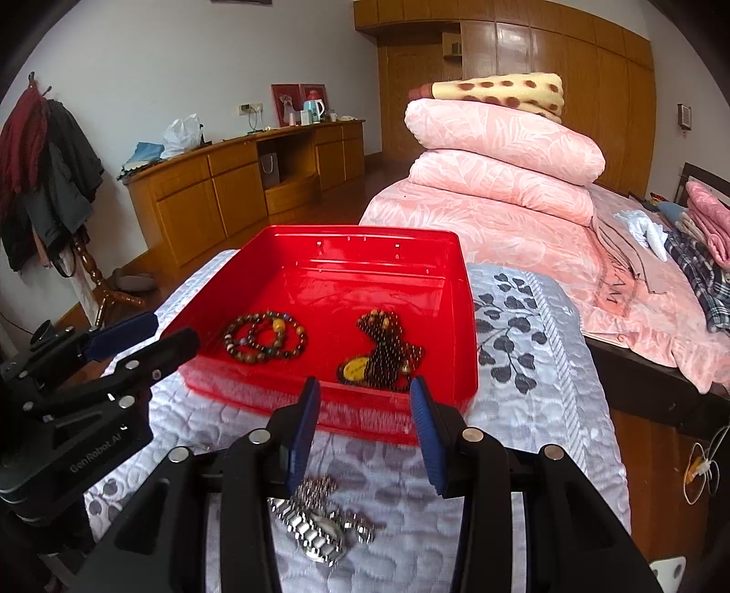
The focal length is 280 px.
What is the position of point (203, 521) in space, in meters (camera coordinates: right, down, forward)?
(-0.044, 0.057, 0.051)

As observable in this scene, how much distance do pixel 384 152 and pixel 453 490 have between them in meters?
4.318

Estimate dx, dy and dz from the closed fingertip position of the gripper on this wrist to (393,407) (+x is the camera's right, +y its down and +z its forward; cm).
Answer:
(1.5, 1.9, 2.7)

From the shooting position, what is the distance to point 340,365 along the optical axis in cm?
24.4

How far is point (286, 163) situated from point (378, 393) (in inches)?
92.61

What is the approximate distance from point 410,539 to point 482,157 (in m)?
0.904

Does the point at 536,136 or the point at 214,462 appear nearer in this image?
the point at 214,462

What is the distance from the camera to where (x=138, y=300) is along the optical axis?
1078mm

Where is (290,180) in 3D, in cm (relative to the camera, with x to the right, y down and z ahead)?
(-55.4, -97.6, 189.4)

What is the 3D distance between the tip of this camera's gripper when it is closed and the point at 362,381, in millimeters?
96

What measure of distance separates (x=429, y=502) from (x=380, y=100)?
436.3cm

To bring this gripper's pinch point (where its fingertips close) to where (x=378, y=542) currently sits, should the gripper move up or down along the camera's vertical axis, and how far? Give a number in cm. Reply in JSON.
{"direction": "down", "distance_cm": 10.9}

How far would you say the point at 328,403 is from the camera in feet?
0.551

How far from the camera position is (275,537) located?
0.437ft

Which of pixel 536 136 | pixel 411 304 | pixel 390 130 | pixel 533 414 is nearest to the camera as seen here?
pixel 533 414

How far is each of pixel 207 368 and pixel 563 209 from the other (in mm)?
923

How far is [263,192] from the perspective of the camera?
1681 mm

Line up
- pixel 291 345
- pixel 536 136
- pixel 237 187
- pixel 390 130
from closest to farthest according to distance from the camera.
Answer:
pixel 291 345 < pixel 536 136 < pixel 237 187 < pixel 390 130

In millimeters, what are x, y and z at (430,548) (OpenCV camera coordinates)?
(41, 149, 126)

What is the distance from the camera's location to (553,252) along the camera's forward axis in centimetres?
56.3

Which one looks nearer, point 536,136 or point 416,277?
point 416,277

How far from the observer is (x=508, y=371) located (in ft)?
0.759

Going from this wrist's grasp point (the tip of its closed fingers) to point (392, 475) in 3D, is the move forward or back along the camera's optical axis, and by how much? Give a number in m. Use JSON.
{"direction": "forward", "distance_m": 0.041}

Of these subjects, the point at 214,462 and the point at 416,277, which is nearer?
the point at 214,462

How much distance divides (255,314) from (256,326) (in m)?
0.018

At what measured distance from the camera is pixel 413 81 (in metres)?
2.783

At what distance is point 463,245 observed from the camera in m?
0.663
